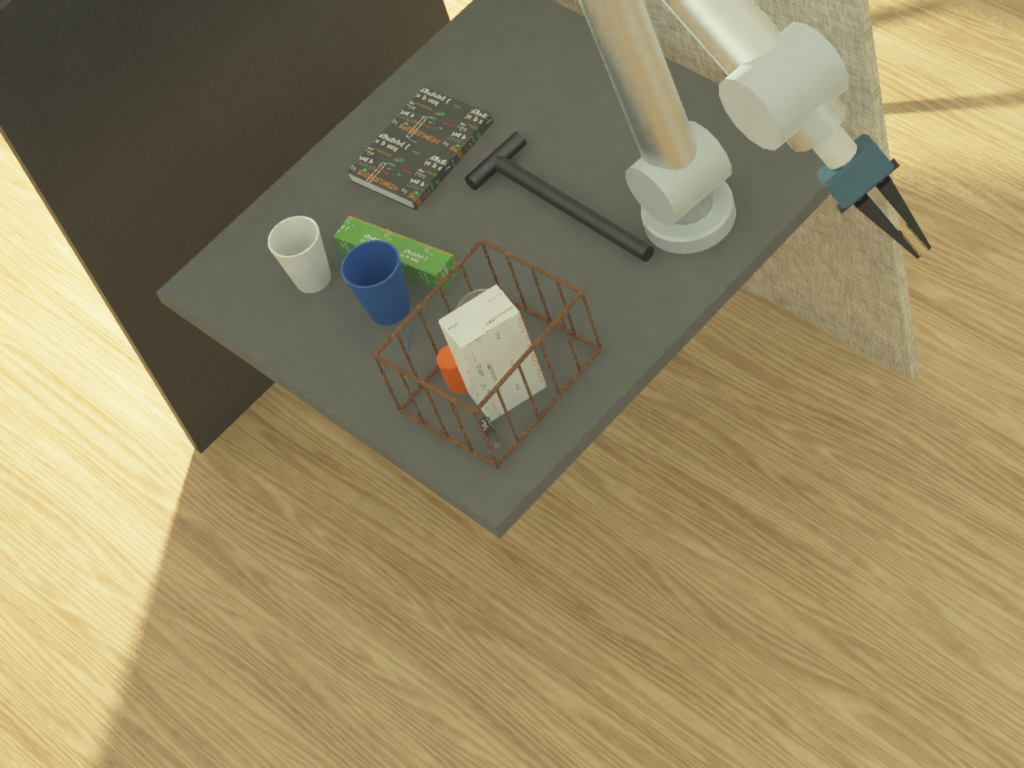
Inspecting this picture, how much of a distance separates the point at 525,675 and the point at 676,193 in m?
0.894

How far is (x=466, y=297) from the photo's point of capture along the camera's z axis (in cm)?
305.5

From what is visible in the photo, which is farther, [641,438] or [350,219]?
[641,438]

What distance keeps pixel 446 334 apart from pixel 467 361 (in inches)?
1.96

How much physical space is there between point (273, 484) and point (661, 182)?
112.7 cm

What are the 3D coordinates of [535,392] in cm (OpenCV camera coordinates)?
(3.3, 1.2, 305.3)

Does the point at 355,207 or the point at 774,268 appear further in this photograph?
the point at 774,268

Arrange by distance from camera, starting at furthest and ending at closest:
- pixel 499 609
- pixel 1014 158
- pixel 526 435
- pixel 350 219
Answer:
pixel 1014 158
pixel 499 609
pixel 350 219
pixel 526 435

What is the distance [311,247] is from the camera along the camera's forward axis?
318.1 cm

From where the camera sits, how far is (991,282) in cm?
374.8

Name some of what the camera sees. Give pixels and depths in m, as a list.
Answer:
- box (410, 251): 3.214 m

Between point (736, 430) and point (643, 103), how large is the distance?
2.908 feet

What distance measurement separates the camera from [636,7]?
2868 mm

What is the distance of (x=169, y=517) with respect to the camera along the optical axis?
385.9 cm

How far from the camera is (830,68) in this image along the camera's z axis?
8.237 feet

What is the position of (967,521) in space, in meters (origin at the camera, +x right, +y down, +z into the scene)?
(0.730, 0.221, 3.484)

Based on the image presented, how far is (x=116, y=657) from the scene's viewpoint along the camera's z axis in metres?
3.708

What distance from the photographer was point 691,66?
3427mm
